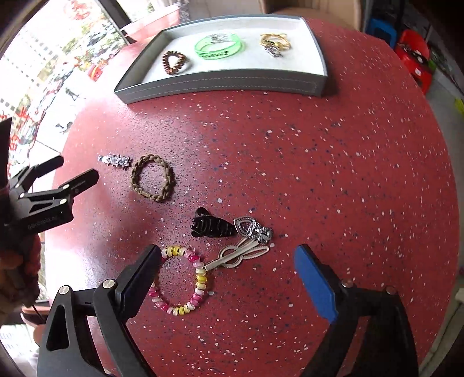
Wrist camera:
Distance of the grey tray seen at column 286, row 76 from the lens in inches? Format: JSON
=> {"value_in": 6.4}
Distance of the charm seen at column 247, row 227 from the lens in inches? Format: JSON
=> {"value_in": 6.2}
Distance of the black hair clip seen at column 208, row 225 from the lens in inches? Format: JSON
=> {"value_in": 6.4}
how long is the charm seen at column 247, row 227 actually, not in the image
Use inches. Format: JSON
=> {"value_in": 1.4}
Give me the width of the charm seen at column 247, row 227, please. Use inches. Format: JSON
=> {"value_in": 0.6}
